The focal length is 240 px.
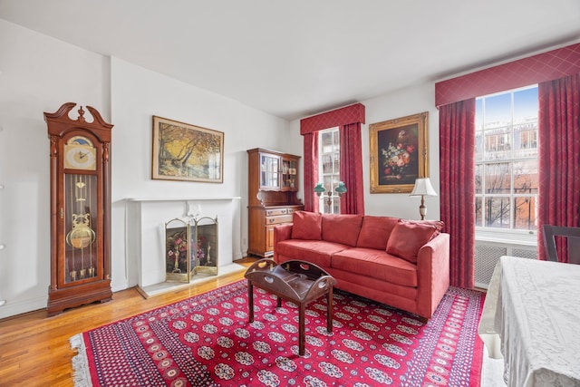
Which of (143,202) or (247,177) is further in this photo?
(247,177)

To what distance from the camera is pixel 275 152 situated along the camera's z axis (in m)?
4.47

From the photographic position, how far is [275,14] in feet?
6.91

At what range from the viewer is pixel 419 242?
7.86 feet

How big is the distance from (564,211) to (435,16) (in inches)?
91.5

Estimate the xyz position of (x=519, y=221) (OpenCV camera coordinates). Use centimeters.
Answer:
(275, 34, 285)

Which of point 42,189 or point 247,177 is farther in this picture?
point 247,177

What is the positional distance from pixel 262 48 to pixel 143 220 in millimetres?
2452

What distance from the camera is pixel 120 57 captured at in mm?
2818

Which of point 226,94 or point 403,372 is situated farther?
point 226,94

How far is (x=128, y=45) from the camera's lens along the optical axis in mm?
2580

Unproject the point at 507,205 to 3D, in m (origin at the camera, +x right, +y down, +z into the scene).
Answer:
(2.67, 0.14, 2.93)

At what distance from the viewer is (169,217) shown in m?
3.16

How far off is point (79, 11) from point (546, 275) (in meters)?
3.81

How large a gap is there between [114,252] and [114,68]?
2.17m

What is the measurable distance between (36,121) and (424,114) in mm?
4565

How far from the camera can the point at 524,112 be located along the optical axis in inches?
110

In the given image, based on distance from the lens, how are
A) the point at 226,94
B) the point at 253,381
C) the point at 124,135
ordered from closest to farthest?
the point at 253,381
the point at 124,135
the point at 226,94

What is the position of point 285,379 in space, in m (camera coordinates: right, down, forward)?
(-0.03, 1.15, 1.48)

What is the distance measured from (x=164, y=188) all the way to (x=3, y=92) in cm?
166

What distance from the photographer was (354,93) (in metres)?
3.76

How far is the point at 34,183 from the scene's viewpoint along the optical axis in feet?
7.82

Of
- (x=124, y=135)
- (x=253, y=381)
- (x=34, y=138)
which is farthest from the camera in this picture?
(x=124, y=135)
